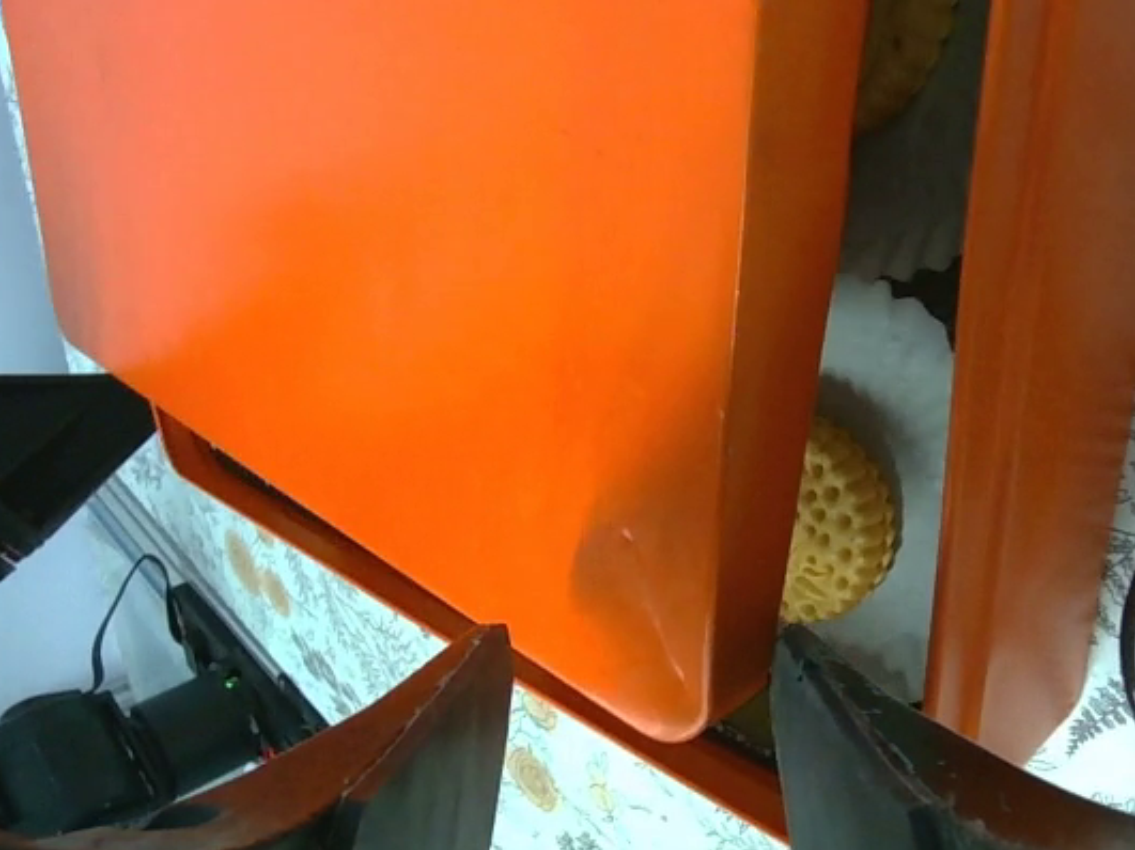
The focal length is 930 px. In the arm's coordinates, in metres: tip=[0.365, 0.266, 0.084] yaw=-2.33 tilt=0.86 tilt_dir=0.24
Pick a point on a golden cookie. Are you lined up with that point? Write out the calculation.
Golden cookie: at (841, 520)
Spot straight below the gripper: (638, 636)
Offset right in the picture ≈ -0.005 m (measured parallel to the ground, though from here the point appears right of the landing spot)
Offset up in the picture ≈ -0.003 m
Picture right, in the arm's axes = (cos(yaw), sin(yaw)) = (cos(-2.33), sin(-2.33)) = (-0.688, -0.725)
Picture up, in the arm's axes = (-sin(yaw), cos(yaw)) = (0.725, -0.688)
Move = offset right × picture right + offset up × picture up = -0.005 × (-0.688, -0.725) + (-0.003) × (0.725, -0.688) = (0.001, 0.006) m
Goal = tip + move = (0.365, 0.266) + (0.001, 0.006) = (0.366, 0.272) m
Length of the move = √(0.001² + 0.006²) = 0.006 m
Lined up (within 0.02 m)? 0.006 < 0.02, so yes
